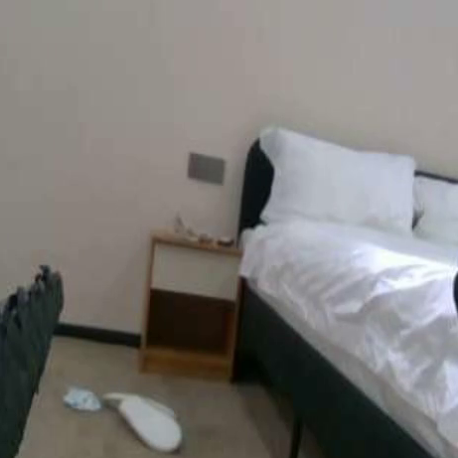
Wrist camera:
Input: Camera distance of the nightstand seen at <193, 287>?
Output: The depth is 201.1 cm.
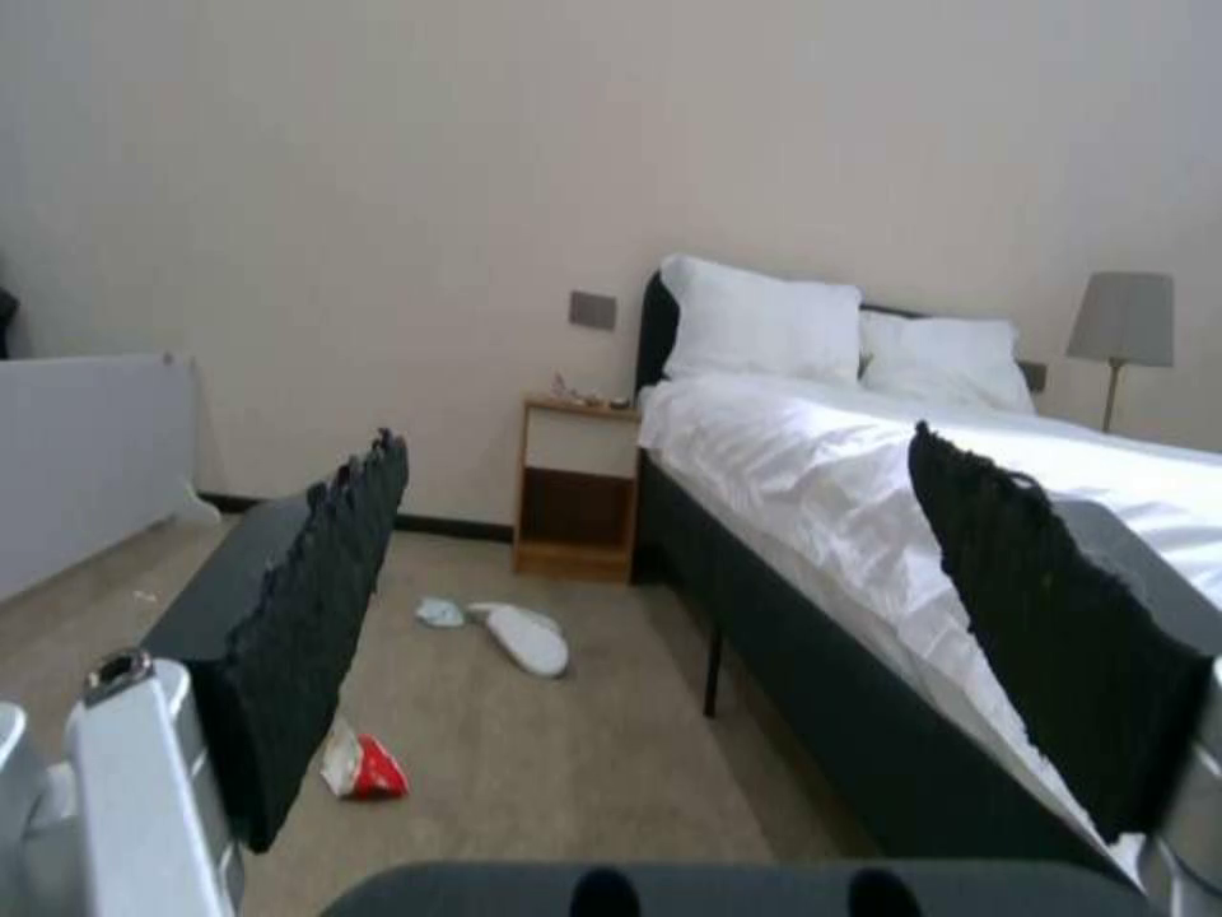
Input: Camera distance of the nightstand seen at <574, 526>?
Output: The depth is 211.7 cm.
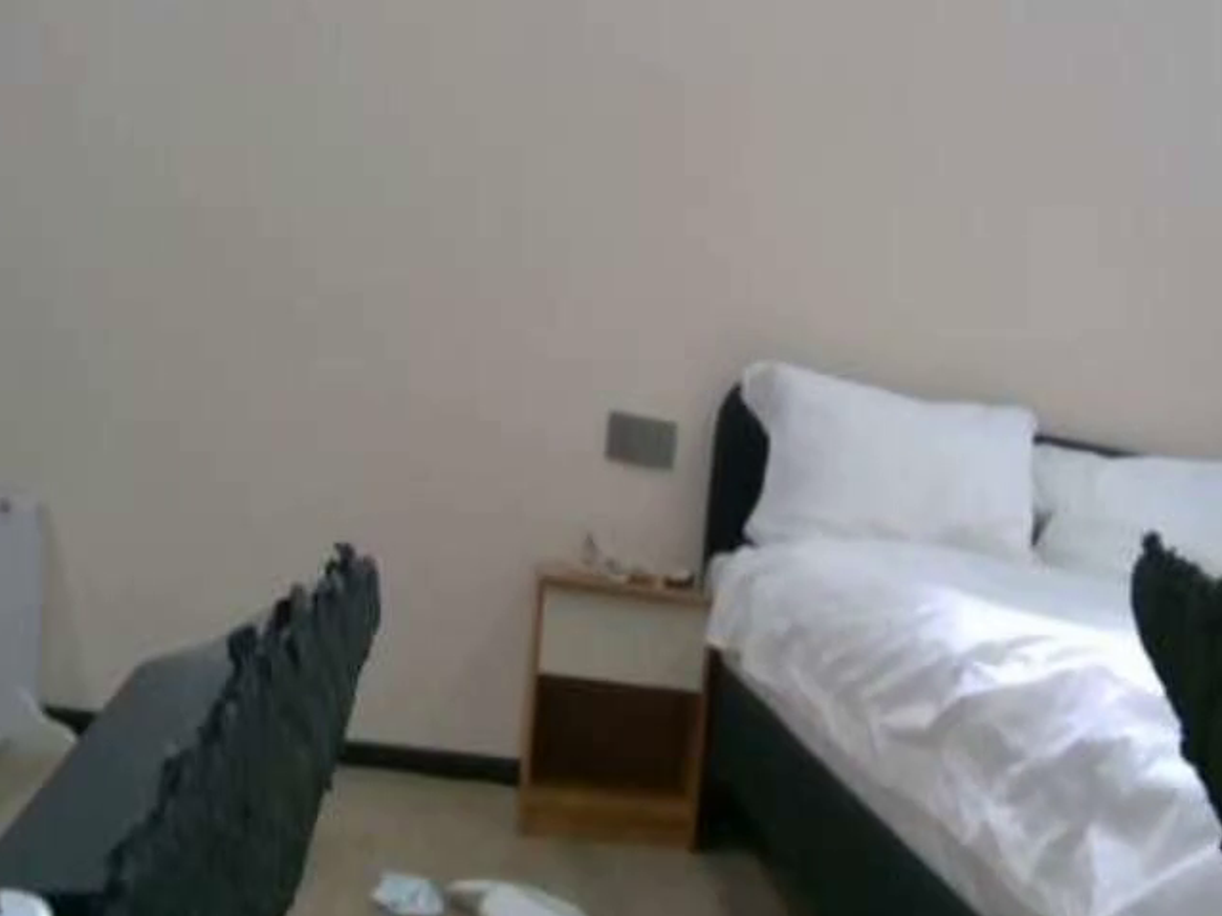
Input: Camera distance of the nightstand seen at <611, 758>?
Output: The depth is 212.1 cm.
